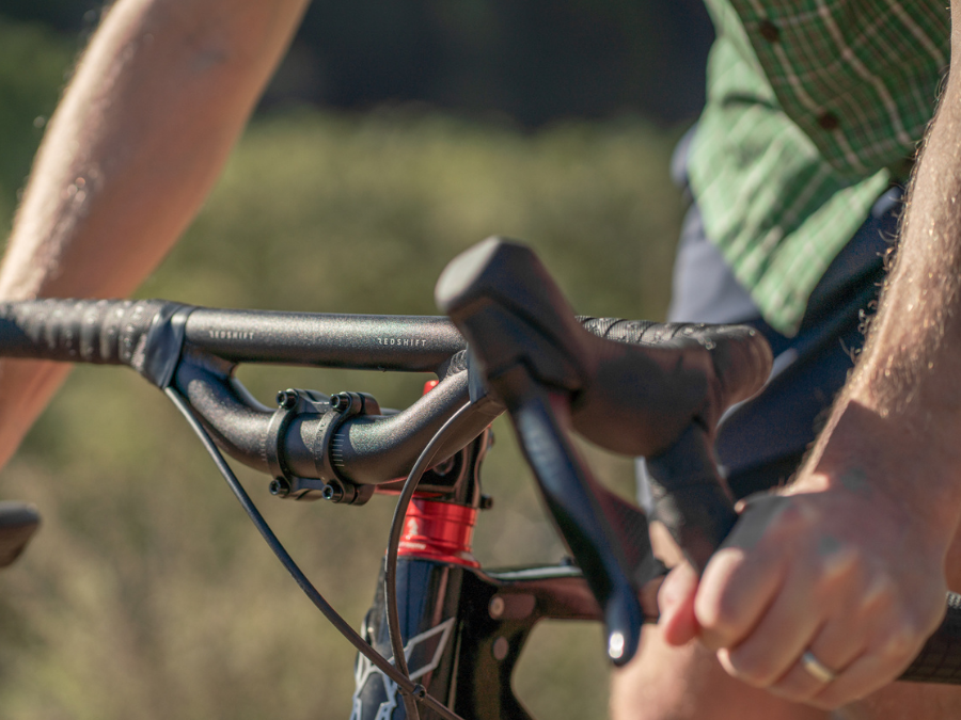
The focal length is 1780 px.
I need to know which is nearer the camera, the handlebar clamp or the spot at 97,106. the handlebar clamp
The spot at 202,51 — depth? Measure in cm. approx. 119.2 cm
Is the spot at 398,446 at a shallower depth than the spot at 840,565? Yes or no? no
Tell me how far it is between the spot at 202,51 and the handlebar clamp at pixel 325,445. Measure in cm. approx. 47.0 cm
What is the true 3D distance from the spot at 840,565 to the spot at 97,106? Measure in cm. approx. 68.1 cm
